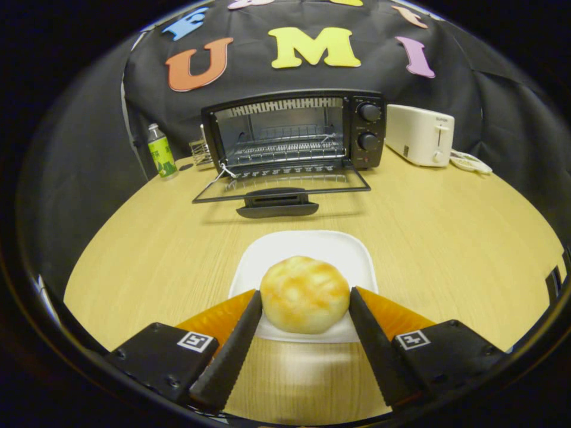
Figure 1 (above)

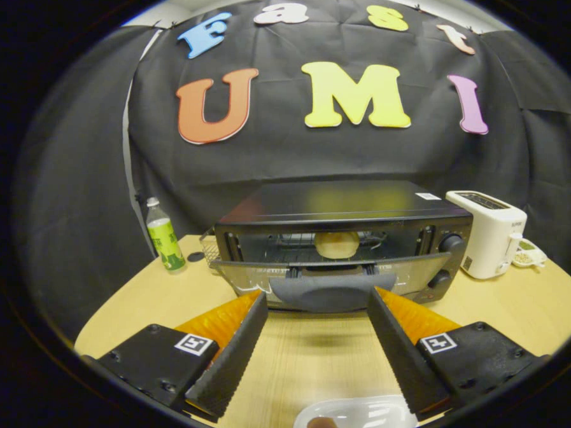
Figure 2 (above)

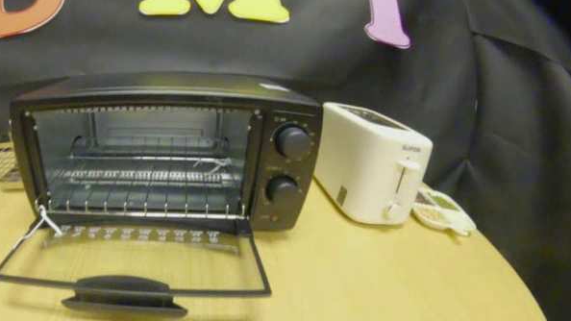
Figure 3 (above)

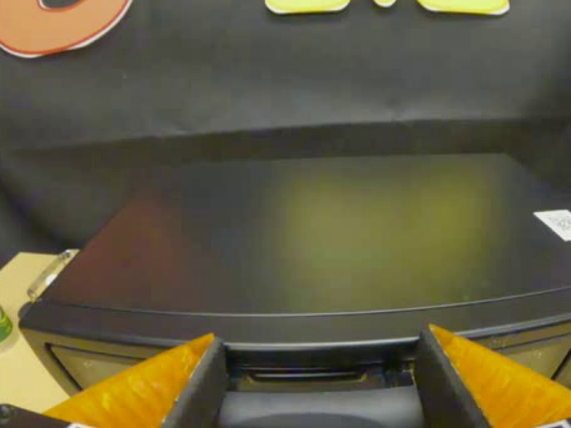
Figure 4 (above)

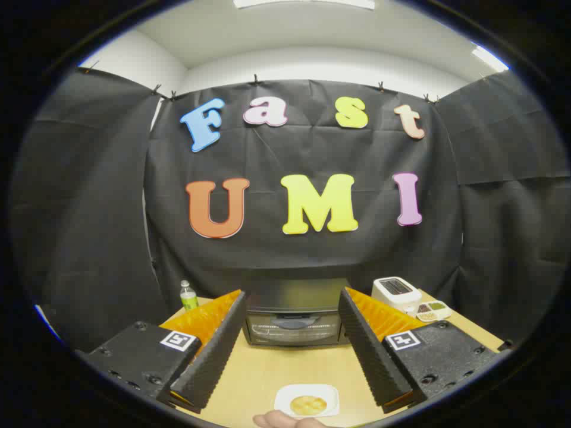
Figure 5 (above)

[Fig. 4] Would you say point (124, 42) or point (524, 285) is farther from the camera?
My answer is point (124, 42).
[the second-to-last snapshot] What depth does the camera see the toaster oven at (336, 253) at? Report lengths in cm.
20.2 centimeters from the camera.
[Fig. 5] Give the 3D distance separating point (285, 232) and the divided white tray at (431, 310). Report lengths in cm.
Around 74.6 centimeters, point to point.
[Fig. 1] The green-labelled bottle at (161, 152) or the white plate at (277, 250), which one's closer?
The white plate is closer.
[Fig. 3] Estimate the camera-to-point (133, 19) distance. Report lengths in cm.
Approximately 58.5 centimeters.
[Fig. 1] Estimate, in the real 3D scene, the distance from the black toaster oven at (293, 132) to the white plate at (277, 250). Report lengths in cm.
roughly 42.3 centimeters
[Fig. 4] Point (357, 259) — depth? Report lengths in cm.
Roughly 19.6 centimeters.
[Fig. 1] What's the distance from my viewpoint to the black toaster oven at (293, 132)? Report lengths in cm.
I'd say 50.3 centimeters.
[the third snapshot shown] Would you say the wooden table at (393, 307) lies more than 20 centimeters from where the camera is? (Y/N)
Y
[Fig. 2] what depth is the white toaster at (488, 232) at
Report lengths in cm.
23.3 centimeters from the camera.
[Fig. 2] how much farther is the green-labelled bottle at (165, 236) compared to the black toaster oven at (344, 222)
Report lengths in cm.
Close to 20.1 centimeters.
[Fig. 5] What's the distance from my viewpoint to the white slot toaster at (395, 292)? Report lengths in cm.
I'd say 51.0 centimeters.
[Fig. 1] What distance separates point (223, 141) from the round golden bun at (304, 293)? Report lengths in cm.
About 35.3 centimeters apart.
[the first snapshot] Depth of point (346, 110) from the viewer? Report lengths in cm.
Roughly 28.2 centimeters from the viewpoint.
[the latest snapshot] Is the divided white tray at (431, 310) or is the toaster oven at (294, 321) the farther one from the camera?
It would be the divided white tray.
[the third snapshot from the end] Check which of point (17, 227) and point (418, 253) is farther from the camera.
Point (418, 253) is farther.
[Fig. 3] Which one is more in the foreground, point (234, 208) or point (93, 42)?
That would be point (234, 208).
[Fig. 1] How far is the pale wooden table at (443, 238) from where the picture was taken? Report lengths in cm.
The depth is 19.0 centimeters.
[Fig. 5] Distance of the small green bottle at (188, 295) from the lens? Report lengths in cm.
About 55.6 centimeters.
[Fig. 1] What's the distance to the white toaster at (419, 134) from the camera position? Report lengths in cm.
Looks like 32.1 centimeters.
